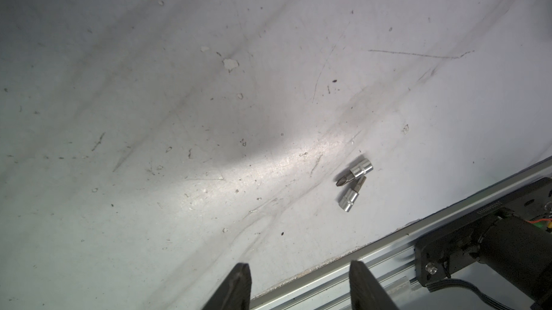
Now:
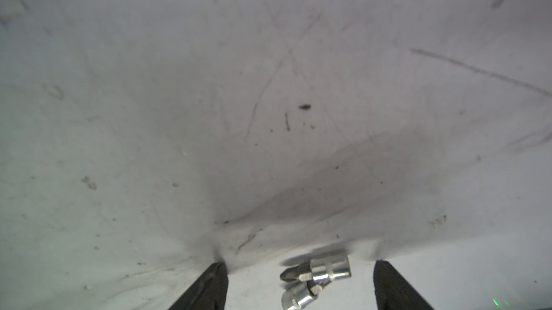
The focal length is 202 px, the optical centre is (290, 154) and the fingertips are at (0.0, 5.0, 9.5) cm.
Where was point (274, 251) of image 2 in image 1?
[330, 170]
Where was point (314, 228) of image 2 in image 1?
[348, 147]
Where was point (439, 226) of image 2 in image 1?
[407, 132]
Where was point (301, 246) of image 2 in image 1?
[342, 162]
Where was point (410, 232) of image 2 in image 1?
[394, 139]
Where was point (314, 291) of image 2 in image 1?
[356, 189]
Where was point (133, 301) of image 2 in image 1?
[249, 237]
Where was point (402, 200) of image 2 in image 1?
[384, 119]
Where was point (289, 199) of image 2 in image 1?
[333, 131]
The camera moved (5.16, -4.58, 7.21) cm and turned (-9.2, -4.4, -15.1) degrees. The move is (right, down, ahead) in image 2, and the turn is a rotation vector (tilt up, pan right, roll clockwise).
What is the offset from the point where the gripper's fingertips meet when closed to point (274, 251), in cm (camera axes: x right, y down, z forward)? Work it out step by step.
Same point in image 1: (330, 170)
Lens distortion: small
Corrected for the turn = (330, 170) rotated by (9.2, 4.4, 15.1) degrees = (345, 150)
Disparity in y = 150 - 251 = -101 px
Pixels from centre = 150 - 154 = -4 px
Depth = (focal length * move down - pixels from centre * move ahead) / disparity = (202 * (-4.58) - (-4) * 7.21) / (-101) = (-925.16 - (-28.84)) / (-101) = -896.32 / (-101) = 8.9 cm
Right of the camera ≈ -0.7 cm
Down from the camera ≈ 4.0 cm
Offset = (right, down, depth) - fingertips = (-0.7, 4.0, 8.9) - (0.0, 5.0, 9.5) = (-0.7, -1.0, -0.6) cm
Between the fingers? maybe
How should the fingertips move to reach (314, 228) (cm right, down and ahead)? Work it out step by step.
Same point in image 1: (348, 147)
Lens distortion: small
Corrected for the turn = (348, 147) rotated by (9.2, 4.4, 15.1) degrees = (370, 132)
Disparity in y = 132 - 228 = -96 px
Pixels from centre = 132 - 154 = -22 px
Depth = (focal length * move down - pixels from centre * move ahead) / disparity = (202 * (-4.58) - (-22) * 7.21) / (-96) = (-925.16 - (-158.62)) / (-96) = -766.54 / (-96) = 8.0 cm
Right of the camera ≈ 1.0 cm
Down from the camera ≈ 2.7 cm
Offset = (right, down, depth) - fingertips = (1.0, 2.7, 8.0) - (0.0, 5.0, 9.5) = (1.0, -2.3, -1.5) cm
Between the fingers? no
